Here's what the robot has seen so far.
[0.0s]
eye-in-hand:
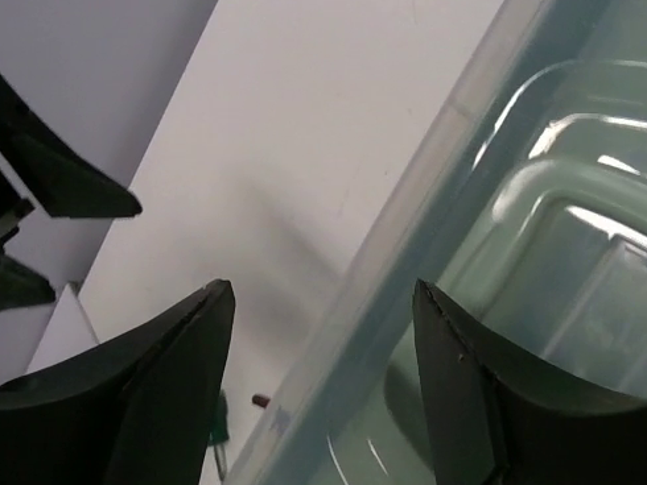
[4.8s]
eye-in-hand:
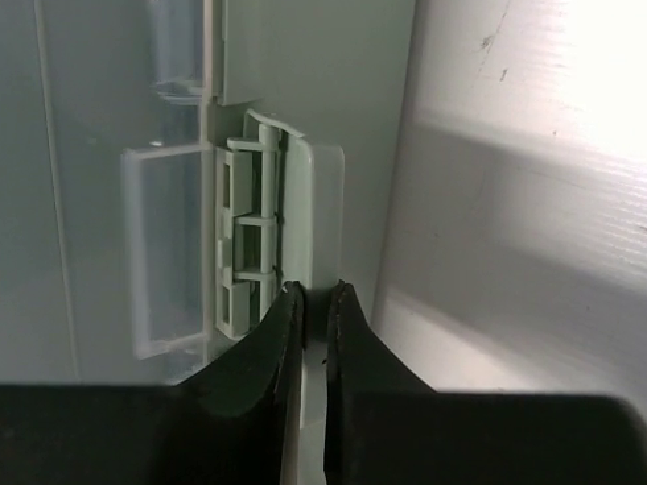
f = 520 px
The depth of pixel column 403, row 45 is eight inches.
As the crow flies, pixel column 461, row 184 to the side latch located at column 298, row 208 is four inches.
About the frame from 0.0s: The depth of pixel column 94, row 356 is four inches.
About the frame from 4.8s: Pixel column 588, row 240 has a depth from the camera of seven inches.
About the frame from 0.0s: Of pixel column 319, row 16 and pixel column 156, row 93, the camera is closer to pixel column 319, row 16.
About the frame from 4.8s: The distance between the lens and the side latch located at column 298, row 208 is five inches.
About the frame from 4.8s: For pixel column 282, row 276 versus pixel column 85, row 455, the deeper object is pixel column 282, row 276.
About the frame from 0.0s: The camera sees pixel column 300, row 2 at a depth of twenty-three inches.
